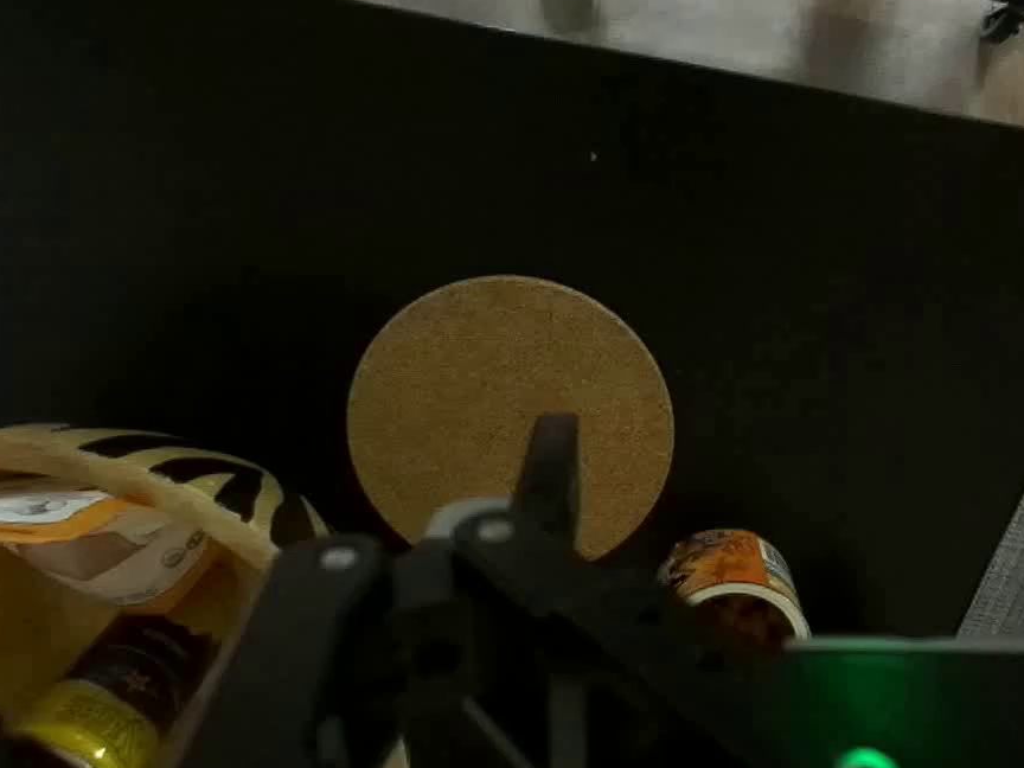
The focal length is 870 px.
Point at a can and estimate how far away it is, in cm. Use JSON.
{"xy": [103, 716], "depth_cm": 38.8}
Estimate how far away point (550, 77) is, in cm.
44.3
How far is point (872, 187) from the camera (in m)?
0.461
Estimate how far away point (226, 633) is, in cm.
47.5
